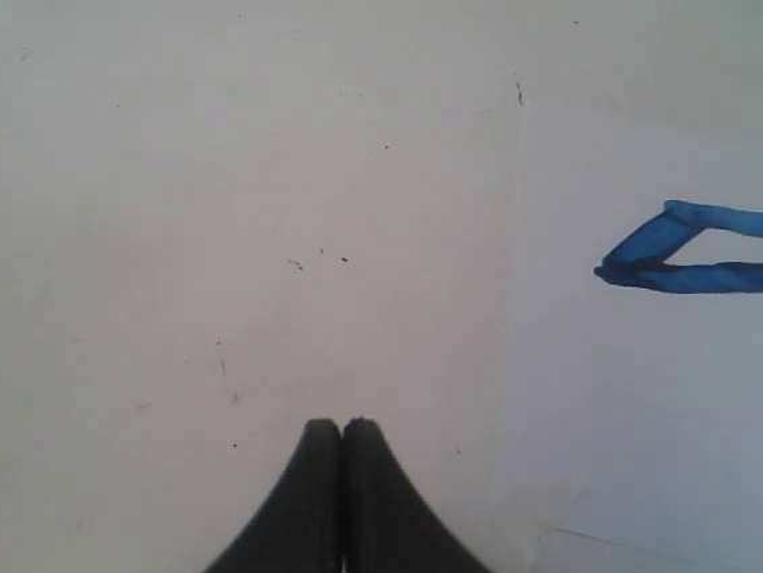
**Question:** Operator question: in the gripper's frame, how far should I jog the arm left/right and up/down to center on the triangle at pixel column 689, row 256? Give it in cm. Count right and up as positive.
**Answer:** (+18.7, -3.4)

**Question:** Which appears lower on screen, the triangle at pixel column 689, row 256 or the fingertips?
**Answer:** the fingertips

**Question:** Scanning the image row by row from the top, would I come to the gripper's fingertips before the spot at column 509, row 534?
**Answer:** yes

